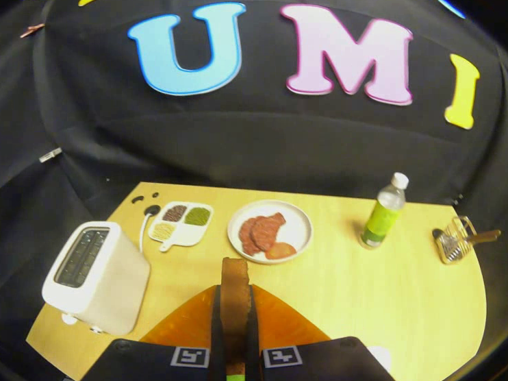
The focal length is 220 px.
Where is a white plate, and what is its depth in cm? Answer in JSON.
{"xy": [296, 231], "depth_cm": 54.2}
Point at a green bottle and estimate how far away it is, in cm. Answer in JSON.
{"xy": [391, 197], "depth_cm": 37.7}
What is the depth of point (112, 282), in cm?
32.1
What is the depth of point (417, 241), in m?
0.459
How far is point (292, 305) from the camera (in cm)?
39.2
